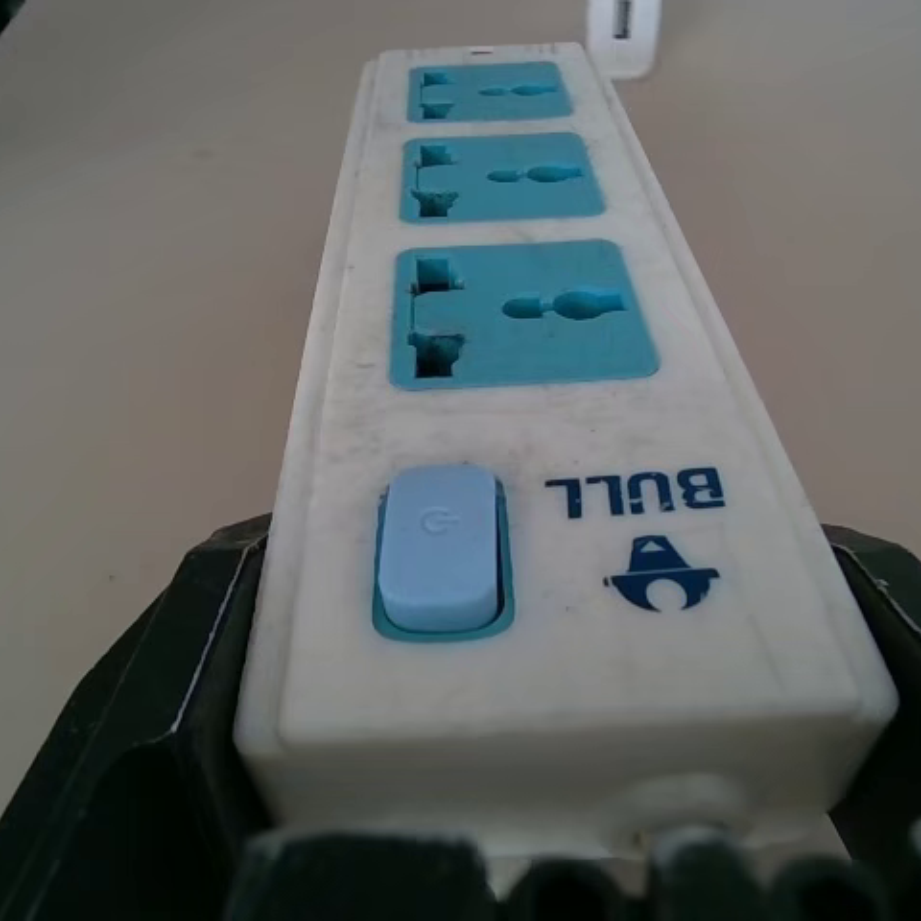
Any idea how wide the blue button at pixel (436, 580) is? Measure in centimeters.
1.0
